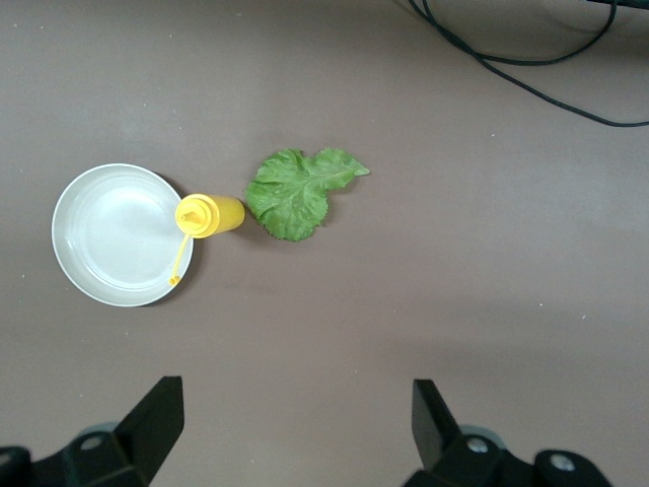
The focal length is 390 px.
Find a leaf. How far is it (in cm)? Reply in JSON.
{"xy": [291, 183], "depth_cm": 53.5}
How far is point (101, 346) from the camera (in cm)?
58.5
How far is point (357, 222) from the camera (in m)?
0.56
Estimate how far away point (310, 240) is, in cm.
55.9
